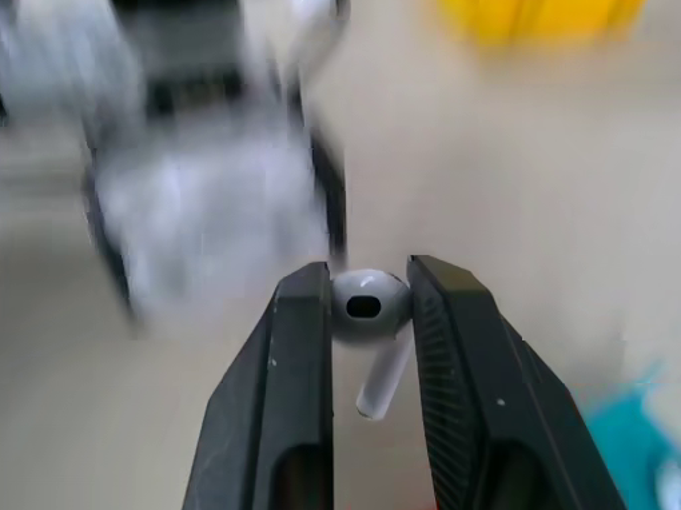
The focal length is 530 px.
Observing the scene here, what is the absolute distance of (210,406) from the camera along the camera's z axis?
6.7cm

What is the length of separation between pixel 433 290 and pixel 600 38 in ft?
1.430

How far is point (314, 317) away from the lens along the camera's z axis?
0.246 feet

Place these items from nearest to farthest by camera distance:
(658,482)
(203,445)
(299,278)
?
(203,445)
(299,278)
(658,482)

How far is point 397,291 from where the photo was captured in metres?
0.098

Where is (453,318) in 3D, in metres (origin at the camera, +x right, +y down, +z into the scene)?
(0.016, 0.009, 0.073)

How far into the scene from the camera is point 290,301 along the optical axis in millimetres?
78

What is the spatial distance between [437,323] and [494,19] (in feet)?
1.199

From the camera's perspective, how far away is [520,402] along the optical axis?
63 millimetres

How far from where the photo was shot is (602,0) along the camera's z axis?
0.391 meters

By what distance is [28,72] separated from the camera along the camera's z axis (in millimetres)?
209

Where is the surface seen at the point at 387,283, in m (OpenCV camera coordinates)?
(0.009, 0.005, 0.098)

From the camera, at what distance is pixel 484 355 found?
0.068m

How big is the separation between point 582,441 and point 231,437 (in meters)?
0.041

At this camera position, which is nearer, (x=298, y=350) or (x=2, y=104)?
(x=298, y=350)

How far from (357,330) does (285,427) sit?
38 mm

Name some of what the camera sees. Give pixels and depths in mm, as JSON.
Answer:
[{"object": "earbuds", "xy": [371, 303], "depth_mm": 98}]

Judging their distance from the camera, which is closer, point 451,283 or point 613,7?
point 451,283
